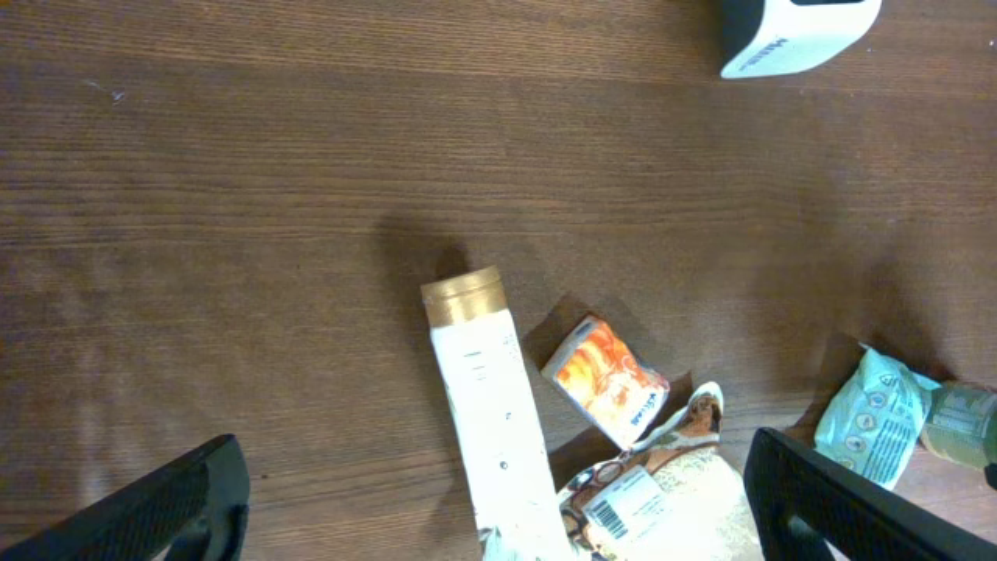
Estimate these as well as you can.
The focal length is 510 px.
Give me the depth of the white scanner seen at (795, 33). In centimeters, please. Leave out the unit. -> 31.6
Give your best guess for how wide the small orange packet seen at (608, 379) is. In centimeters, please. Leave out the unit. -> 5.0
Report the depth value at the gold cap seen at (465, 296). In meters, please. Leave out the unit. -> 0.282
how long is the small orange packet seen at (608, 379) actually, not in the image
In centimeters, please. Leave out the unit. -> 8.0
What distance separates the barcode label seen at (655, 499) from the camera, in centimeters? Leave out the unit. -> 32.1
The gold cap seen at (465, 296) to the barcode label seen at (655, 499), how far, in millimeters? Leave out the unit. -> 180
